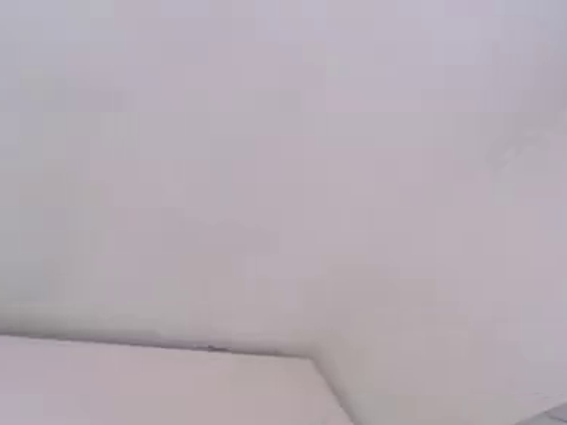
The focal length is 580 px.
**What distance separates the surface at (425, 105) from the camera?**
Approximately 28.4 in.

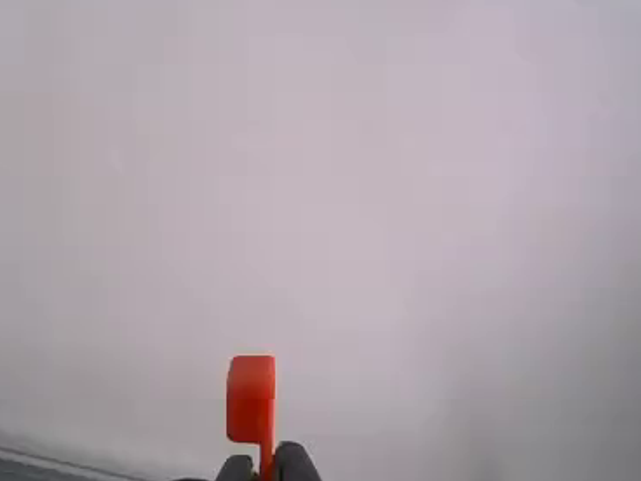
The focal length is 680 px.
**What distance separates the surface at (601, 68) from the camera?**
Approximately 36.4 in.

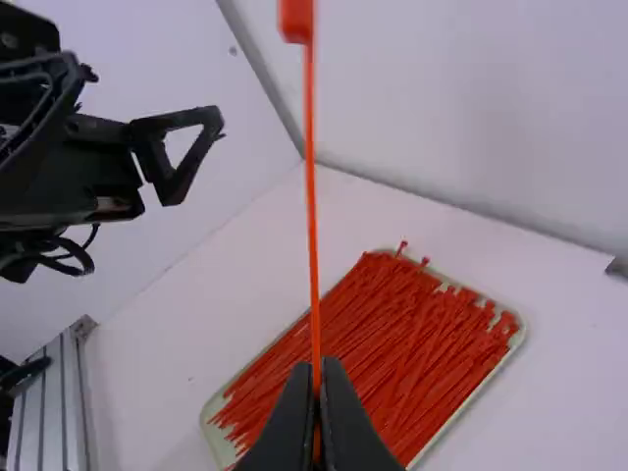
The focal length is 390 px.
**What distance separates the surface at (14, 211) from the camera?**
Approximately 7.3 in.

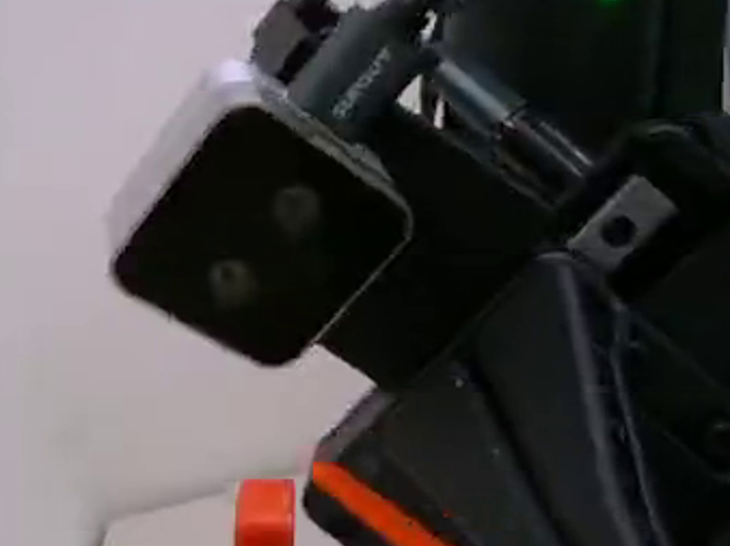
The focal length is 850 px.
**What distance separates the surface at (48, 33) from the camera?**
Approximately 32.0 in.

